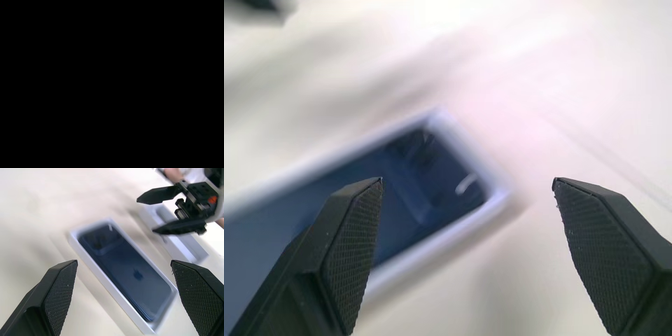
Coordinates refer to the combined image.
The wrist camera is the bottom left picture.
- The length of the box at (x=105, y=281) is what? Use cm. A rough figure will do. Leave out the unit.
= 18
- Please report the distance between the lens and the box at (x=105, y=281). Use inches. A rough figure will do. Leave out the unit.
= 7
